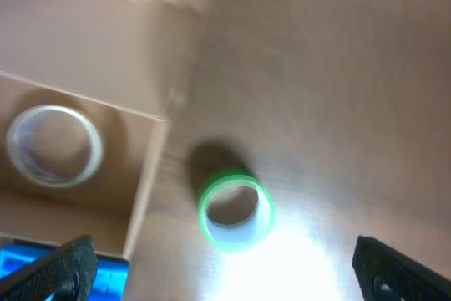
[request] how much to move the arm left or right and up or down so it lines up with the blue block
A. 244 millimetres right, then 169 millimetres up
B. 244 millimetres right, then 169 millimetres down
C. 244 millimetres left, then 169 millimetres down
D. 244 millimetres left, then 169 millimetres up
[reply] C. 244 millimetres left, then 169 millimetres down
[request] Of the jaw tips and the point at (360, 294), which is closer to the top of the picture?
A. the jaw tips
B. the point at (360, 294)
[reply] A. the jaw tips
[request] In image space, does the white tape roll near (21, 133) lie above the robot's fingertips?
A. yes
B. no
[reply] A. yes
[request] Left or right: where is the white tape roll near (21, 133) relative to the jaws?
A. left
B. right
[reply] A. left
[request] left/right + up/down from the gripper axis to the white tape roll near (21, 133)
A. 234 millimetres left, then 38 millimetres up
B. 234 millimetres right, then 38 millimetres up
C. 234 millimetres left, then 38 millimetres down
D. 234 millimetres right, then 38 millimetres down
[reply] C. 234 millimetres left, then 38 millimetres down
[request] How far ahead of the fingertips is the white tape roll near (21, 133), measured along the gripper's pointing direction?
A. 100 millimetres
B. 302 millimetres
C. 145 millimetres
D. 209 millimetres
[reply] D. 209 millimetres
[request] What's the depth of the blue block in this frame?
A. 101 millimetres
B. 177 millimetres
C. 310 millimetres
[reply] C. 310 millimetres
